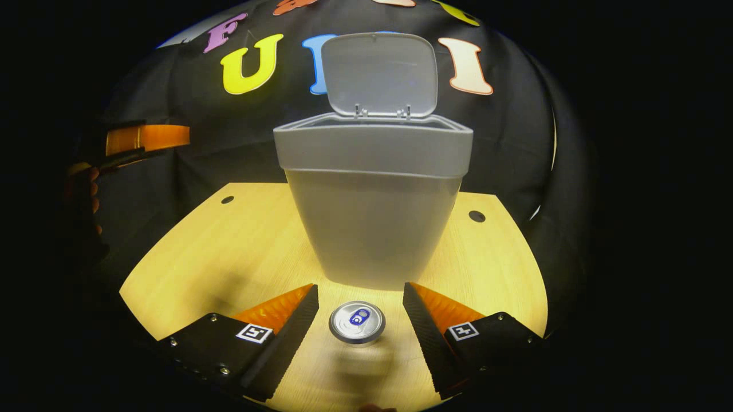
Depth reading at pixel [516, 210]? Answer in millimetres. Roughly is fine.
591 millimeters, roughly.
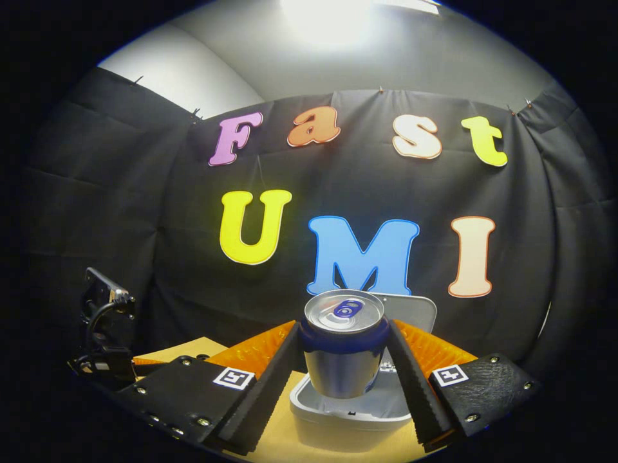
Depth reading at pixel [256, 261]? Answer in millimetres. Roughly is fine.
690 millimeters, roughly.
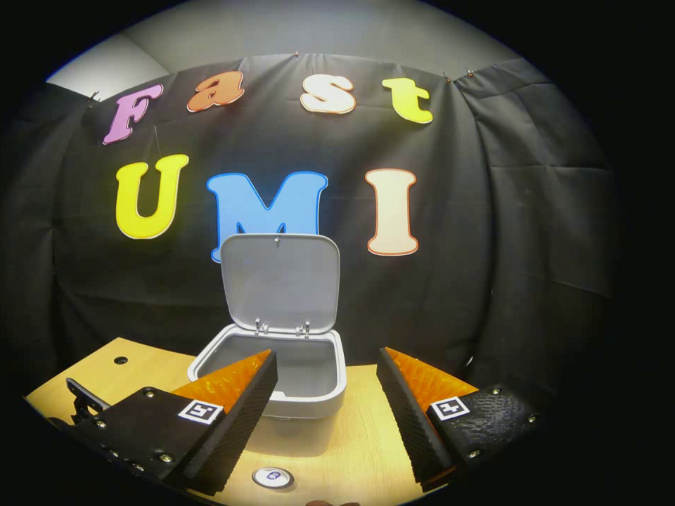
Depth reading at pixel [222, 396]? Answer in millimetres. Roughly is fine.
73 millimeters, roughly.
